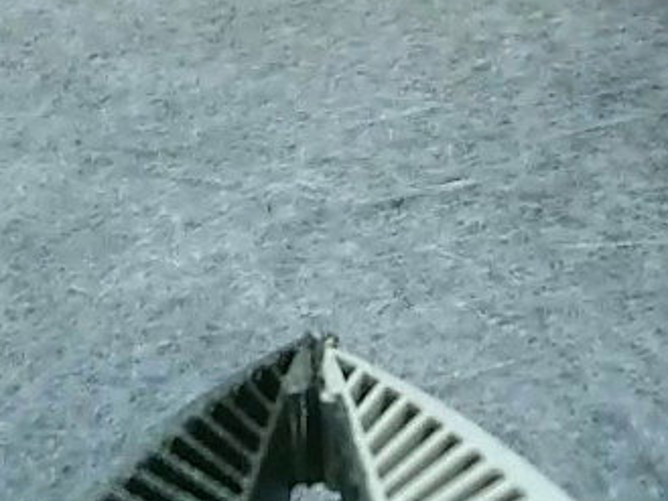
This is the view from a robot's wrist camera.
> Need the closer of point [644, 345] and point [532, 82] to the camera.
Point [644, 345]
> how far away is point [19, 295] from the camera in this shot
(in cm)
Approximately 22.4 centimetres
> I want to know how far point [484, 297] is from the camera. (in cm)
Approximately 19.8 centimetres
